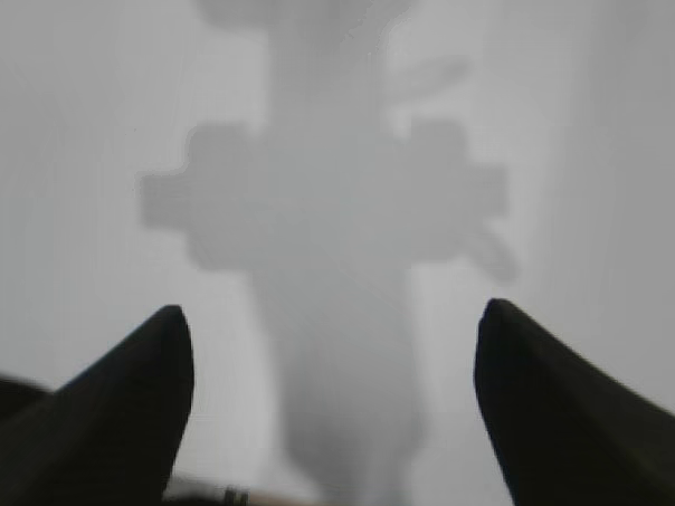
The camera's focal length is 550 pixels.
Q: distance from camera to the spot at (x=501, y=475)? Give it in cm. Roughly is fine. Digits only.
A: 22
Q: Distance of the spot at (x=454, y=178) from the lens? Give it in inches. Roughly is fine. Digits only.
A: 8
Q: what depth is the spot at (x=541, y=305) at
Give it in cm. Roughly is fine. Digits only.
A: 21
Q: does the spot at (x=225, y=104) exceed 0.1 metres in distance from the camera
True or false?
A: True.
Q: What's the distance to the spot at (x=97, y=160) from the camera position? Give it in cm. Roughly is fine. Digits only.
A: 22
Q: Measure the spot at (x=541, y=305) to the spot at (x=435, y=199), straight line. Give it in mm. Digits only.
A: 58
